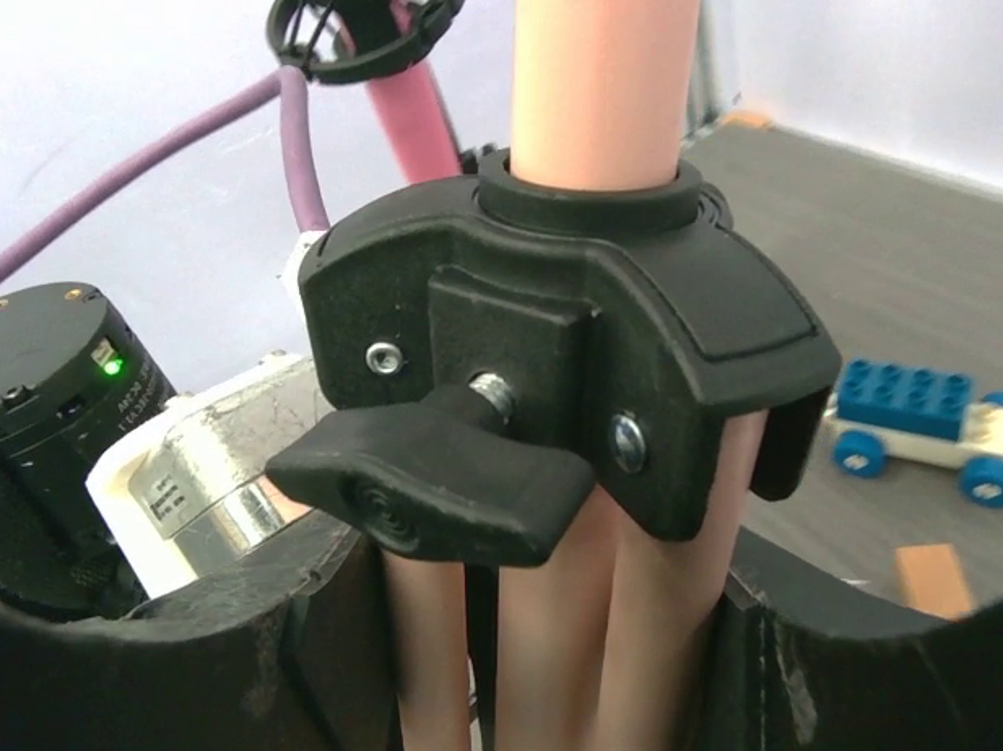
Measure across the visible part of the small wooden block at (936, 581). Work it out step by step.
Real size ≈ 2.7 cm
Edge pixels: (903, 588), (962, 576)
Size in the image = √((962 - 903)² + (588 - 576)²) = 60 px
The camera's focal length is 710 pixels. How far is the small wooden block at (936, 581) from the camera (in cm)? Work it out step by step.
Distance from the camera = focal length × real size / size in the image = 710 × 2.7 / 60 = 32.0 cm
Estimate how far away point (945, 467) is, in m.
0.385
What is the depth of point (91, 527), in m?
0.175
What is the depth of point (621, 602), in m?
0.084
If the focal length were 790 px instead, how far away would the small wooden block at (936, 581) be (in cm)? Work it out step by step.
Distance from the camera = focal length × real size / size in the image = 790 × 2.7 / 60 = 35.5 cm
